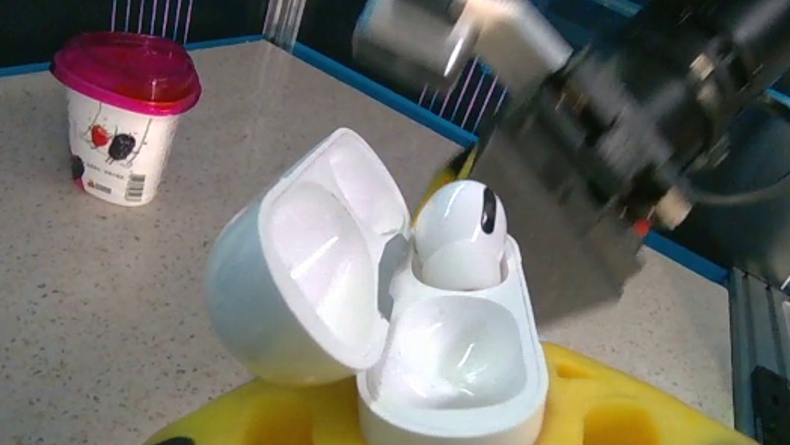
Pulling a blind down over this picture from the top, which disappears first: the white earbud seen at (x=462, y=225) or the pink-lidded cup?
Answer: the pink-lidded cup
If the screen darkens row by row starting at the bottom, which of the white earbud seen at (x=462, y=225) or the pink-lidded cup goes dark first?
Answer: the white earbud
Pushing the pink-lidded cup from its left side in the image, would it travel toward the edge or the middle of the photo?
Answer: the middle
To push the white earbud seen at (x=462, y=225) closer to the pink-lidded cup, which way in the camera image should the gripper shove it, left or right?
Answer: left
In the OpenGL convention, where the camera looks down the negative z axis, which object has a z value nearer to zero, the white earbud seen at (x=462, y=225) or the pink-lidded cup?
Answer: the white earbud
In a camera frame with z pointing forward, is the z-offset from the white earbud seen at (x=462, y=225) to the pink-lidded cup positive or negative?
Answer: positive
